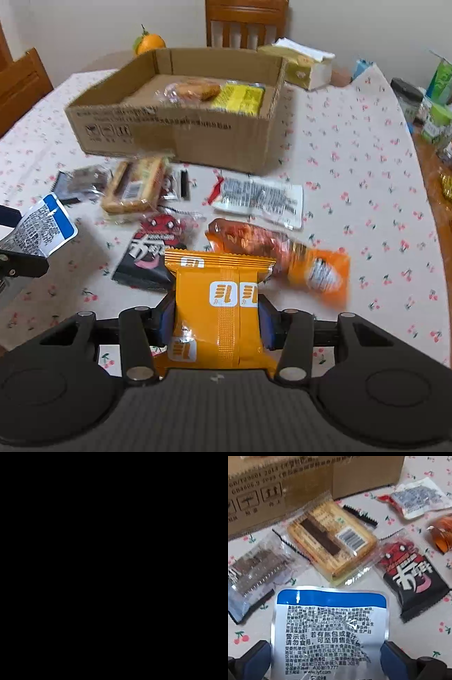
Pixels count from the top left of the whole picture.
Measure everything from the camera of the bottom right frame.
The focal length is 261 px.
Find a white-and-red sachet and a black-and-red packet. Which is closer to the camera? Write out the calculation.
White-and-red sachet: at (417, 498), depth ≈ 27.6 cm
Black-and-red packet: at (412, 577), depth ≈ 22.5 cm
Depths: 22.5 < 27.6
Answer: black-and-red packet
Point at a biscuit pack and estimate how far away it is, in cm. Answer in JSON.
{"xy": [334, 542], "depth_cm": 23.3}
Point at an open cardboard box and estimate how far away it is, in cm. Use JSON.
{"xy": [295, 490], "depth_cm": 24.8}
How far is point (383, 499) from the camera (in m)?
0.286
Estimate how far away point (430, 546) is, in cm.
26.5
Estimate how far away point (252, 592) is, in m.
0.223
